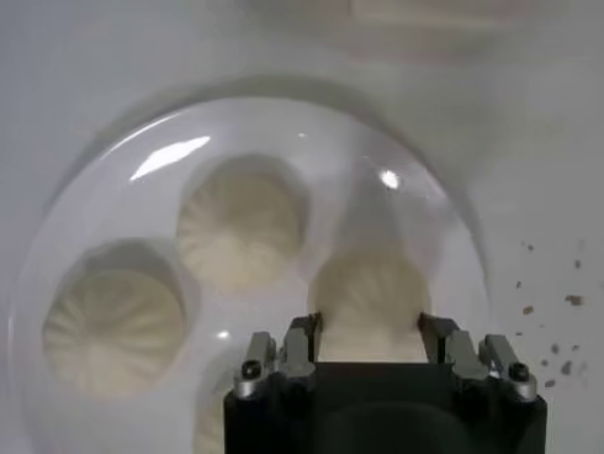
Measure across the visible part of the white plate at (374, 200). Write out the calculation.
Actual size: about 28.8 cm
Edge pixels: (10, 348), (435, 182)
Size in the image = sqrt((435 - 10)^2 + (348 - 182)^2) = 456 px
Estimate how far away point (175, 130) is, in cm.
25.9
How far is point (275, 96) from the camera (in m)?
0.29
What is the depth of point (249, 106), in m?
0.26
